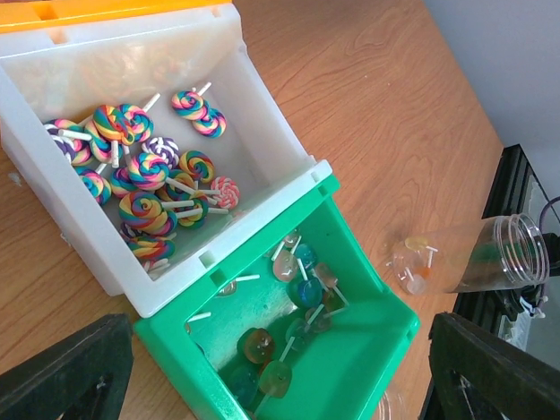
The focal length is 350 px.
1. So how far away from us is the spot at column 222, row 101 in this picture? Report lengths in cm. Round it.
27 centimetres.
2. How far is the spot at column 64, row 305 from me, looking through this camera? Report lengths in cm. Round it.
19 centimetres.
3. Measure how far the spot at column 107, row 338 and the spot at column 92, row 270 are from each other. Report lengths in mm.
129 millimetres.
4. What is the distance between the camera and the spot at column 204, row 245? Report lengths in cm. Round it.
16 centimetres.
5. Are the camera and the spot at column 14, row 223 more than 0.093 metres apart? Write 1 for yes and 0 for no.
1
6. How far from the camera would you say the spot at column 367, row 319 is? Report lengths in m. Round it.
0.26 metres.
